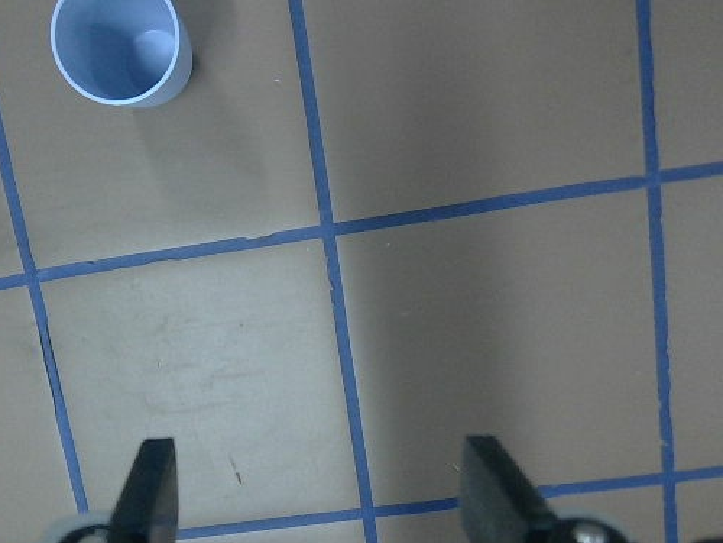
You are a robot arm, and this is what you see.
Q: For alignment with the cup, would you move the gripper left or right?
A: left
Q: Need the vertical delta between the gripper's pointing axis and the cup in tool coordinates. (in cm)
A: 15.3 cm up
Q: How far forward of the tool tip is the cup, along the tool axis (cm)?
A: 36.8 cm
